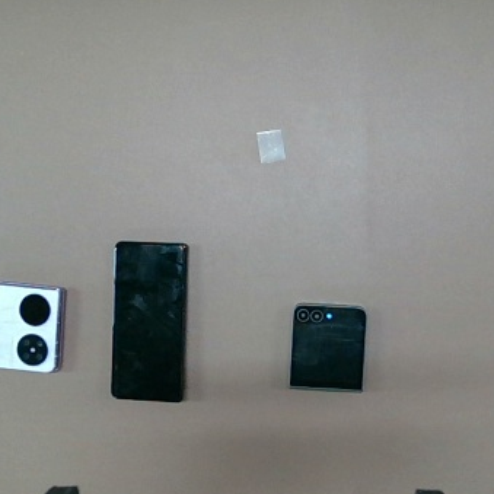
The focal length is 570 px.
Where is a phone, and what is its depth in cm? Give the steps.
Position in the image: (152, 271)
Edge pixels: (147, 399), (151, 242)
Span in pixels = sqrt((151 - 147)^2 + (399 - 242)^2) = 157 px
True span ≈ 15.6 cm
Depth = focal length * true span / span in pixels = 570 * 15.6 / 157 = 56.6 cm
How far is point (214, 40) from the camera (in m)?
0.538
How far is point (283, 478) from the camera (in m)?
0.569
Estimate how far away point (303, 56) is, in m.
0.535
